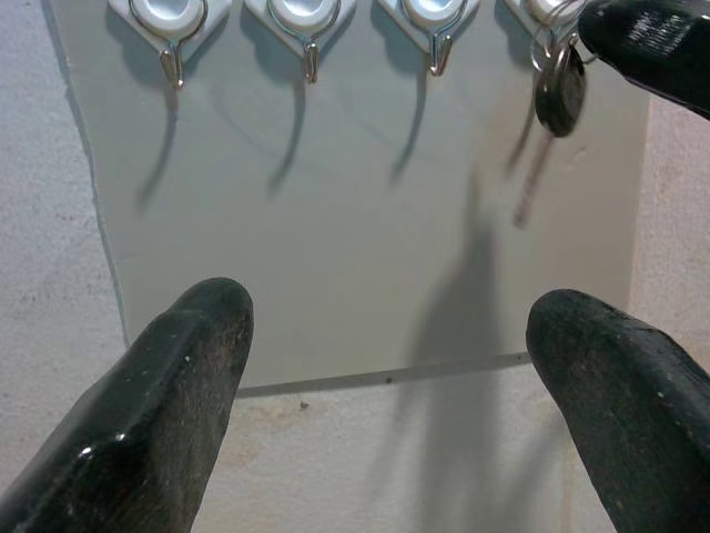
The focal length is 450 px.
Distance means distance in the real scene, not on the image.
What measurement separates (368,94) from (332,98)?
0.019m

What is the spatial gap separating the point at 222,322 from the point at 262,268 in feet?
0.529

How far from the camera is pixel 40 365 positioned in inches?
9.41

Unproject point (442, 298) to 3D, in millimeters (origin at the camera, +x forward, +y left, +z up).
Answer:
(259, -48, -19)

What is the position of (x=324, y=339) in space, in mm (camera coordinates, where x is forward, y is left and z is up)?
(256, 19, -42)

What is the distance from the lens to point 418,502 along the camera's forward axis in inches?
11.61

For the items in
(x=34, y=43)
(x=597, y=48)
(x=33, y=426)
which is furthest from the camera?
(x=33, y=426)

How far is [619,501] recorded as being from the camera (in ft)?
0.229

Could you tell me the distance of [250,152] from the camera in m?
0.225

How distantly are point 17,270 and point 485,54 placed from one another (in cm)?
26.1

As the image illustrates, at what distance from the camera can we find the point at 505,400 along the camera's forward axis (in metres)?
0.285

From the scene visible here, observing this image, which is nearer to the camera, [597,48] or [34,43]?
[597,48]

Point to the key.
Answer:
[558, 89]

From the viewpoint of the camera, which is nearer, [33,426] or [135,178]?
[135,178]

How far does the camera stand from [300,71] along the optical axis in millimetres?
219

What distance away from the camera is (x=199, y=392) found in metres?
0.071

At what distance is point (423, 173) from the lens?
24.0cm

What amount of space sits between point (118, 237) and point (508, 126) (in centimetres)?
21.0
